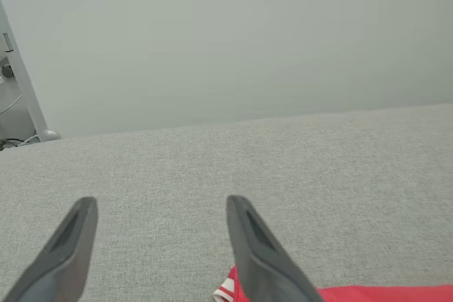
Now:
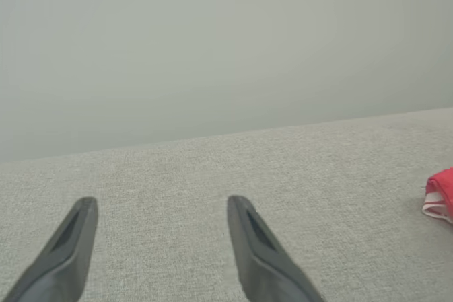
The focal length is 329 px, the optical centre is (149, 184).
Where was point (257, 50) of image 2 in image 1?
[338, 25]
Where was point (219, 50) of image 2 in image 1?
[298, 25]
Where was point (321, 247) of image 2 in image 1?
[419, 238]
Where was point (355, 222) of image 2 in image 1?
[451, 216]
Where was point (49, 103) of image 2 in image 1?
[120, 76]
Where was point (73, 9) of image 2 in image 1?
out of view
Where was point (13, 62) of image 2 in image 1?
[88, 34]
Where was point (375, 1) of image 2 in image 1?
out of view
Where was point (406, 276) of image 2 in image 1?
out of view
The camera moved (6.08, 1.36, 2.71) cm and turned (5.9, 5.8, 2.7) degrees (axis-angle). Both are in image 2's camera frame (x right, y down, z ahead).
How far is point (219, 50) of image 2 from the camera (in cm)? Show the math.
Same point in image 1: (298, 25)
Lens distortion: small
With the camera's turn undone = (298, 25) rotated by (-5.9, -5.8, -2.7) degrees = (248, 64)
Parallax in x = 248 − 219 = 29 px
Pixels from centre = 248 − 149 = 99 px
Depth = (focal length × move right − pixels from centre × move ahead) / parallax = (329 × 6.08 − 99 × 2.71) / 29 = (2000.32 − 268.29) / 29 = 1732.03 / 29 = 59.7 cm
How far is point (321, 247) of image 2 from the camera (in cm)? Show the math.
Same point in image 1: (419, 238)
Lens distortion: too large to triangulate
Depth ≈ 23.6 cm
